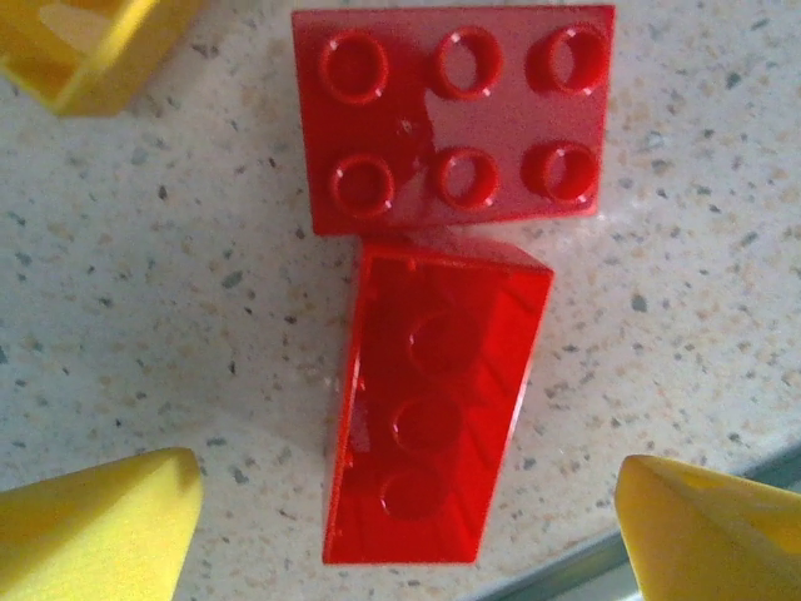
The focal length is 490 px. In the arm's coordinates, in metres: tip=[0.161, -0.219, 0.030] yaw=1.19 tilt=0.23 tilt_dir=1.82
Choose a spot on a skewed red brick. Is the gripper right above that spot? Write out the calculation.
Skewed red brick: pixel (432, 420)
Where the gripper would land: (405, 473)
Offset right in the picture: about 0.005 m
Offset up in the picture: about 0.012 m
Picture right, in the arm's axes = (cos(yaw), sin(yaw)) = (cos(1.19), sin(1.19)) = (0.372, 0.928)
Picture up, in the arm's axes = (-sin(yaw), cos(yaw)) = (-0.928, 0.372)
Move = offset right * picture right + offset up * picture up = 0.005 * (0.372, 0.928) + 0.012 * (-0.928, 0.372) = (-0.009, 0.009) m
Goal = tip + move = (0.161, -0.219) + (-0.009, 0.009) = (0.152, -0.210) m
Length of the move = sqrt((-0.009)^2 + 0.009^2) = 0.013 m
Lined up (within 0.02 m)? 0.013 < 0.02, so yes
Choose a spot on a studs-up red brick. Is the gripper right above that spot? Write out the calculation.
Studs-up red brick: pixel (457, 119)
Where the gripper would land: (405, 473)
Offset right in the picture: about 0.007 m
Offset up in the picture: about 0.064 m
Picture right, in the arm's axes = (cos(yaw), sin(yaw)) = (cos(1.19), sin(1.19)) = (0.372, 0.928)
Picture up, in the arm's axes = (-sin(yaw), cos(yaw)) = (-0.928, 0.372)
Move = offset right * picture right + offset up * picture up = 0.007 * (0.372, 0.928) + 0.064 * (-0.928, 0.372) = (-0.057, 0.030) m
Goal = tip + move = (0.161, -0.219) + (-0.057, 0.030) = (0.104, -0.189) m
Length of the move = sqrt((-0.057)^2 + 0.030^2) = 0.064 m
Lined up (within 0.02 m)? 0.064 >= 0.02, so no
